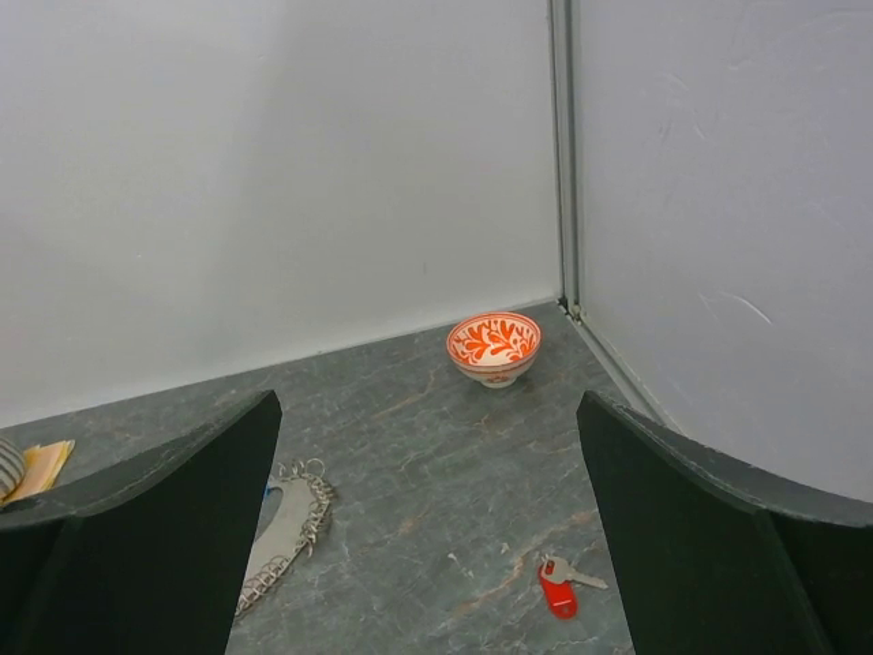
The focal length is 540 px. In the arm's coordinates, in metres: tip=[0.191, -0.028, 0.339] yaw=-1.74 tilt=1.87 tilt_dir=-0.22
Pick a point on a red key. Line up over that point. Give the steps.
Red key: at (557, 590)
Where the gripper would land: below the image
Offset right in the image: about 0.046 m
Offset up in the image: about 0.137 m
Image right, in the arm's axes = (cos(yaw), sin(yaw)) = (cos(-1.74), sin(-1.74)) = (-0.168, -0.986)
Image up, in the arm's axes = (-sin(yaw), cos(yaw)) = (0.986, -0.168)
Move = offset right * image right + offset up * image up = 0.046 * (-0.168, -0.986) + 0.137 * (0.986, -0.168) = (0.127, -0.068) m
Target = tip + move = (0.191, -0.028) + (0.127, -0.068) = (0.318, -0.096) m
Distance to move = sqrt(0.127^2 + (-0.068)^2) = 0.144 m
Lined up before the move (within 0.02 m)? 0.144 >= 0.02, so no
